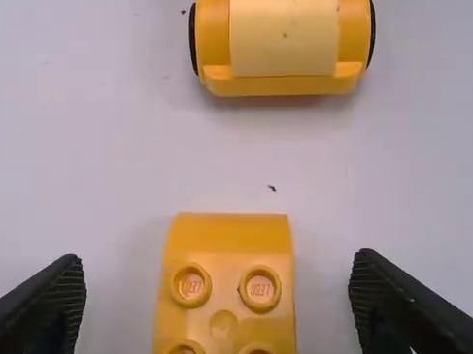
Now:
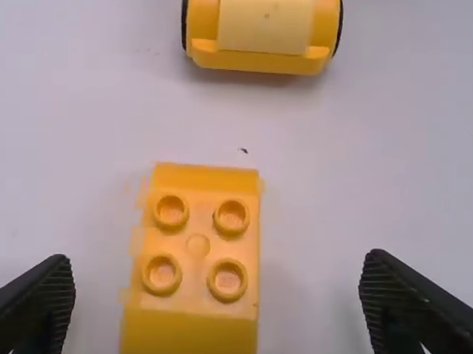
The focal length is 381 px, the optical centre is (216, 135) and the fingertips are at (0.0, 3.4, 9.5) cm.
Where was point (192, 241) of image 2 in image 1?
[217, 319]
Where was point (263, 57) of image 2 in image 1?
[286, 80]
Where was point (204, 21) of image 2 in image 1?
[215, 45]
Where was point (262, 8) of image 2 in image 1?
[279, 26]
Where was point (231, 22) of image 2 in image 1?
[245, 46]
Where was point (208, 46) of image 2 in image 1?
[222, 73]
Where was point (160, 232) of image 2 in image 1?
[180, 309]
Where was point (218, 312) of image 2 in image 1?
out of view
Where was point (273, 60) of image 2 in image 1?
[297, 82]
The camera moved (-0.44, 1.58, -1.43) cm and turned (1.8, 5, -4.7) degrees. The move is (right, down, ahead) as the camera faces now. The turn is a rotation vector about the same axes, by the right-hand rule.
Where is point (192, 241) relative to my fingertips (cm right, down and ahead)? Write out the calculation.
Match in image 1: (217, 319)
Lens distortion: small
Corrected for the turn = (217, 319) rotated by (-1.8, -5, 4.7) degrees = (168, 333)
Disparity in y = 333 − 241 = 92 px
Pixels from centre = 333 − 135 = 198 px
Depth = (focal length × move down − pixels from centre × move ahead) ÷ disparity = (381 × 1.58 − 198 × (-1.43)) ÷ 92 = (601.98 − (-283.14)) ÷ 92 = 885.12 ÷ 92 = 9.6 cm
Right of the camera = (x − centre x) × depth ÷ focal length = (192 − 216) × 9.6 ÷ 381 = -0.6 cm
Down from the camera = (y − centre y) × depth ÷ focal length = (241 − 135) × 9.6 ÷ 381 = 2.7 cm
From the fingertips = (right, down, depth) − fingertips = (-0.6, 2.7, 9.6) − (0.0, 3.4, 9.5) = (-0.6, -0.7, 0.1) cm
Between the fingers? yes
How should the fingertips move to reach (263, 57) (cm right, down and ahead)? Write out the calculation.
Match in image 1: (286, 80)
Lens distortion: small
Corrected for the turn = (286, 80) rotated by (-1.8, -5, 4.7) degrees = (256, 97)
Disparity in y = 97 − 57 = 40 px
Pixels from centre = 97 − 135 = -38 px
Depth = (focal length × move down − pixels from centre × move ahead) ÷ disparity = (381 × 1.58 − (-38) × (-1.43)) ÷ 40 = (601.98 − 54.34) ÷ 40 = 547.64 ÷ 40 = 13.7 cm
Right of the camera = (x − centre x) × depth ÷ focal length = (263 − 216) × 13.7 ÷ 381 = 1.7 cm
Down from the camera = (y − centre y) × depth ÷ focal length = (57 − 135) × 13.7 ÷ 381 = -2.8 cm
From the fingertips = (right, down, depth) − fingertips = (1.7, -2.8, 13.7) − (0.0, 3.4, 9.5) = (1.7, -6.2, 4.2) cm
Between the fingers? no
